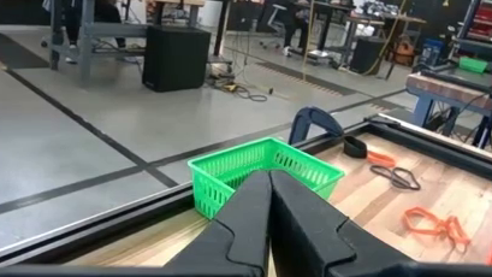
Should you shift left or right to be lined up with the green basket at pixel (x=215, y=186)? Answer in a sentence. To line up with the green basket at pixel (x=215, y=186), the gripper must shift left.
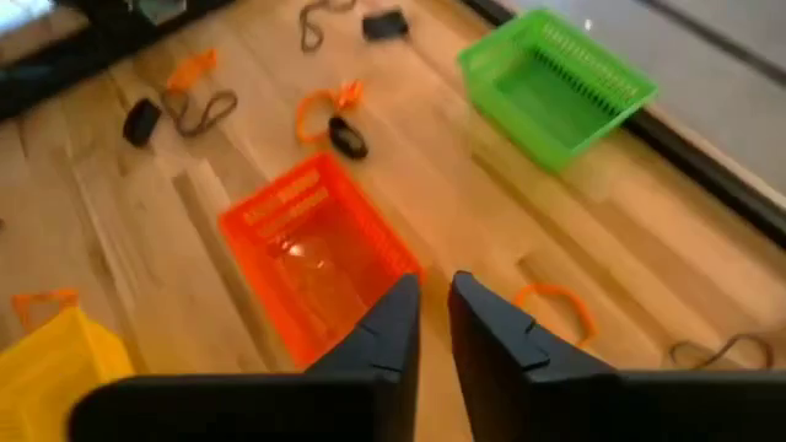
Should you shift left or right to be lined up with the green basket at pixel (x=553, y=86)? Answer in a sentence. To line up with the green basket at pixel (x=553, y=86), the gripper must shift right.
